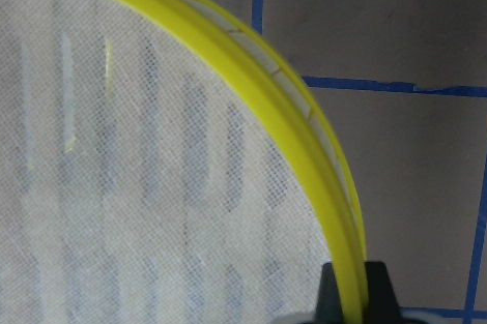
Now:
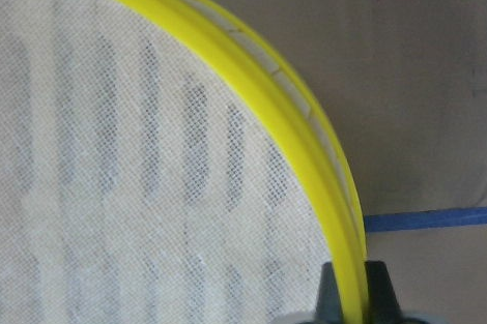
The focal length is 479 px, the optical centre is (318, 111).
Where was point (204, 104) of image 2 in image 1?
moved
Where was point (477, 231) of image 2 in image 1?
hidden
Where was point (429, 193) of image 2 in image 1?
hidden
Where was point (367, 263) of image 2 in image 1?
on the gripper
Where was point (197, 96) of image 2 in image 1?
moved
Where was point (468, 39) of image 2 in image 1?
out of view
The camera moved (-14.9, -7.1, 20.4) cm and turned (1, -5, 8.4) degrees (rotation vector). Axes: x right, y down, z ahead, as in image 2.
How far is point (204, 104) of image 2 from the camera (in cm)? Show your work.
Match in image 1: it moved, so can't triangulate
Depth by eye ≈ 15.3 cm
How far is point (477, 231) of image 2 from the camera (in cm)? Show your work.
Match in image 1: hidden, so can't triangulate
Depth by eye ≈ 26.4 cm
